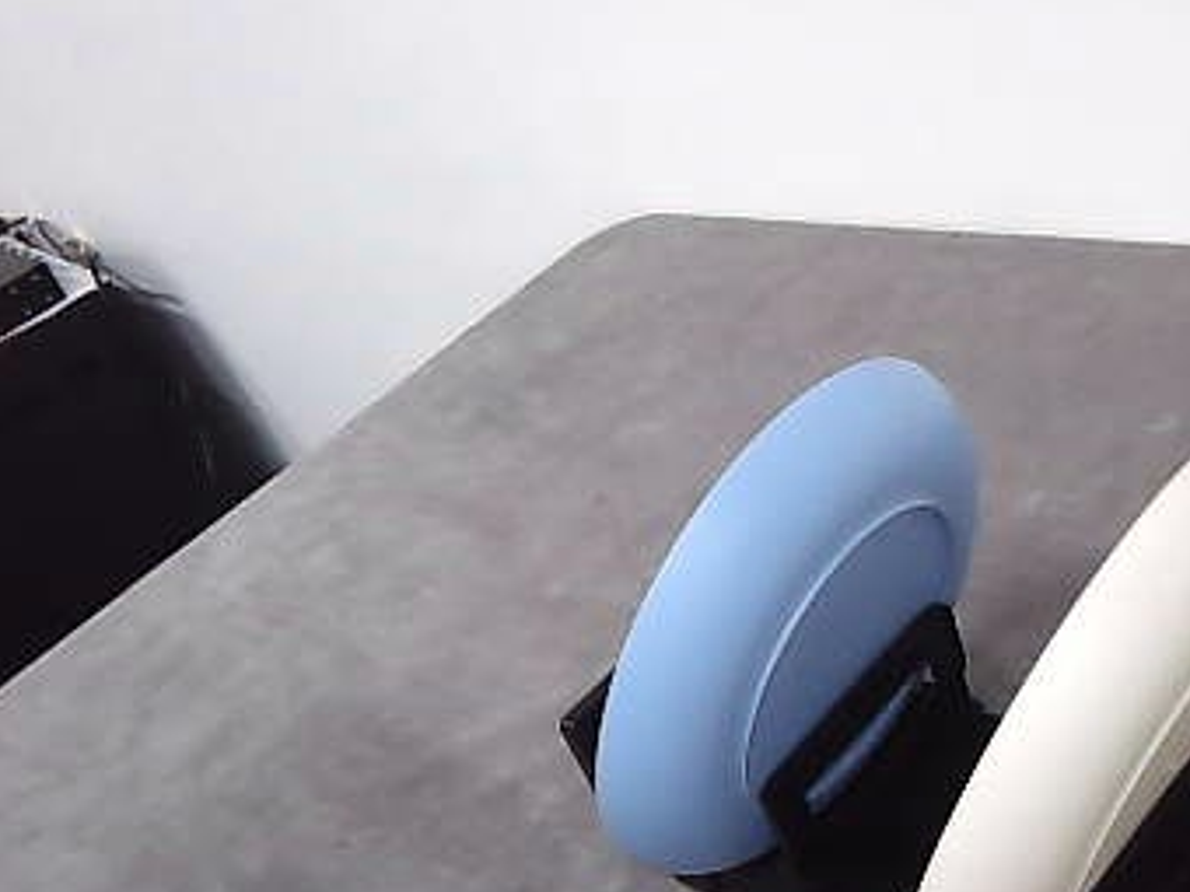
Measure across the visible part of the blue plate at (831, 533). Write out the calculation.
Actual span ≈ 18.3 cm
Edges: (615, 837), (943, 393)
Span in the image = sqrt((943 - 615)^2 + (837 - 393)^2) = 552 px
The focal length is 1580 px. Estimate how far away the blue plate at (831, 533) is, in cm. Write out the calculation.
Distance = focal length * actual span / span in the image = 1580 * 18.3 / 552 = 52.4 cm
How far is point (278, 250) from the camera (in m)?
1.544
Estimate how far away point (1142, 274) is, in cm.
85.8
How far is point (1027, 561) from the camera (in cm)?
70.6
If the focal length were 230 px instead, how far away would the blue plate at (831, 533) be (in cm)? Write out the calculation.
Distance = focal length * actual span / span in the image = 230 * 18.3 / 552 = 7.6 cm
